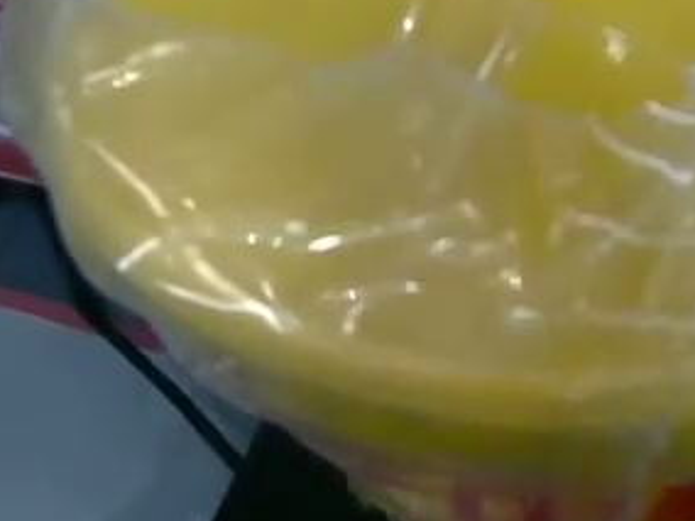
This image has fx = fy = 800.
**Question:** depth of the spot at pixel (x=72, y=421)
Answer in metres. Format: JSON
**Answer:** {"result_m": 1.20}

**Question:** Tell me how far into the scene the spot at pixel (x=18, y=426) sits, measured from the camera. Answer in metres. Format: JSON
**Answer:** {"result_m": 1.22}

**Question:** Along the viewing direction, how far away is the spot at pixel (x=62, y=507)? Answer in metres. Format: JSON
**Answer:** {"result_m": 1.16}

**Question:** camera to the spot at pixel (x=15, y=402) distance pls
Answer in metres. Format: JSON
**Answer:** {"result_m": 1.23}

